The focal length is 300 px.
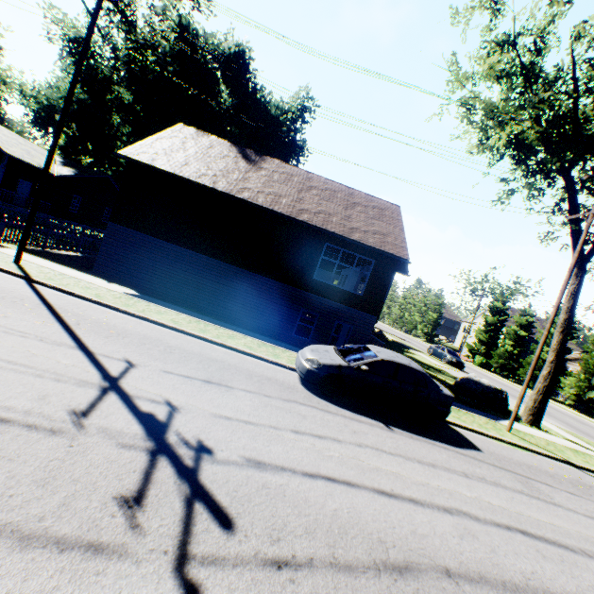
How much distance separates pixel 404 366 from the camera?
9124 millimetres

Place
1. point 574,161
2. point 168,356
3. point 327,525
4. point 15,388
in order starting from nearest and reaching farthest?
point 327,525
point 15,388
point 168,356
point 574,161

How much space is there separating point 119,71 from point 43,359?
3745cm

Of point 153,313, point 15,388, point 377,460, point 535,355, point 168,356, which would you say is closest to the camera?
point 15,388

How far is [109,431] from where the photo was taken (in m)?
4.13

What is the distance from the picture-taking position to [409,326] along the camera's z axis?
7016 cm

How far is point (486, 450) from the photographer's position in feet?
29.4

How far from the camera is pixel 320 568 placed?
325 cm

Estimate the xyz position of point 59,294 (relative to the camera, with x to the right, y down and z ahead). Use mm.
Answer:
(-7329, -90, 9332)

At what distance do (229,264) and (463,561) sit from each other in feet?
47.4

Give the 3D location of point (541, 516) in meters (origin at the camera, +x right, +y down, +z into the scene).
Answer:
(4.94, 4.42, 6.15)

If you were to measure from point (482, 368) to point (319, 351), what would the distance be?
45265 millimetres

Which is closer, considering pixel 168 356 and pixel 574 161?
pixel 168 356

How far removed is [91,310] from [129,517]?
750 centimetres

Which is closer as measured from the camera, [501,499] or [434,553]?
[434,553]

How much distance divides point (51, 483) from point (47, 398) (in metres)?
1.70

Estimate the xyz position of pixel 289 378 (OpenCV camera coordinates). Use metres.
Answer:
(-0.23, 2.45, 9.16)

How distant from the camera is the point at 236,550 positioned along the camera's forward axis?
311 cm

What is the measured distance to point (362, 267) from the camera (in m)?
23.5

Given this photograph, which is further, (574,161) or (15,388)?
(574,161)

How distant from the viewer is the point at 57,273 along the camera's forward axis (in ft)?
36.9

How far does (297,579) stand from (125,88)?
1617 inches

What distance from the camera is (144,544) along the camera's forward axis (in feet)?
9.33
